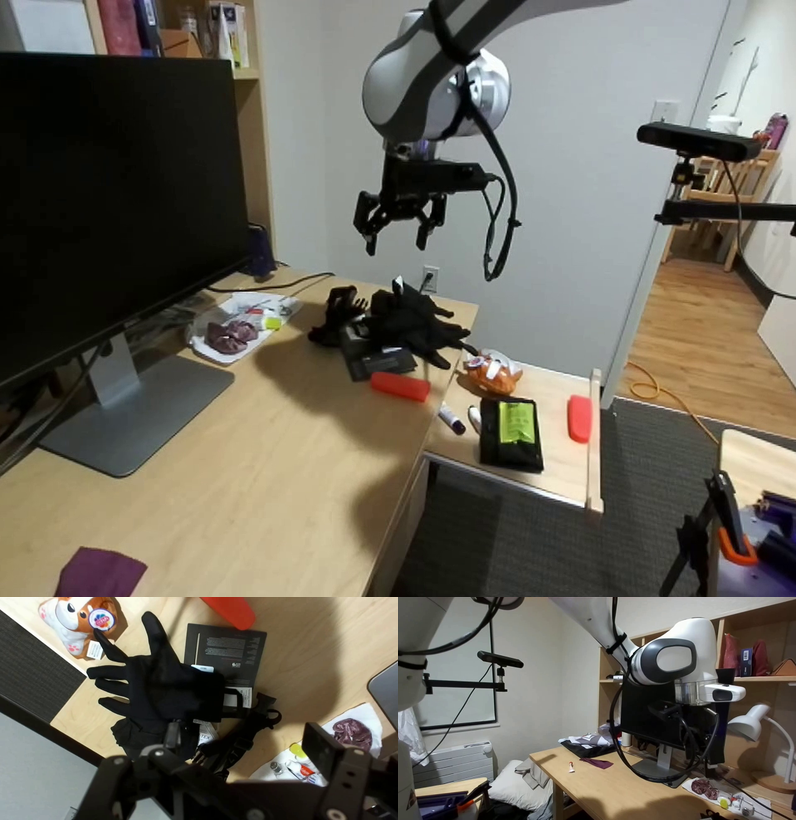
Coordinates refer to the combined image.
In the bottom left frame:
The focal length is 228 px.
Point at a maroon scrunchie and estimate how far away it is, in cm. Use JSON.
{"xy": [353, 734], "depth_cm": 43.6}
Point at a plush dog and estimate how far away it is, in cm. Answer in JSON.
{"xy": [73, 616], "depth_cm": 34.3}
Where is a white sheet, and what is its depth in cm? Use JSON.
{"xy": [374, 723], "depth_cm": 43.4}
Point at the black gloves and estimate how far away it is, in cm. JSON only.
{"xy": [174, 689], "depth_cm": 35.6}
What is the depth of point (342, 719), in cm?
44.1
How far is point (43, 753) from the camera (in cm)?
120.1
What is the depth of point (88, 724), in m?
0.43
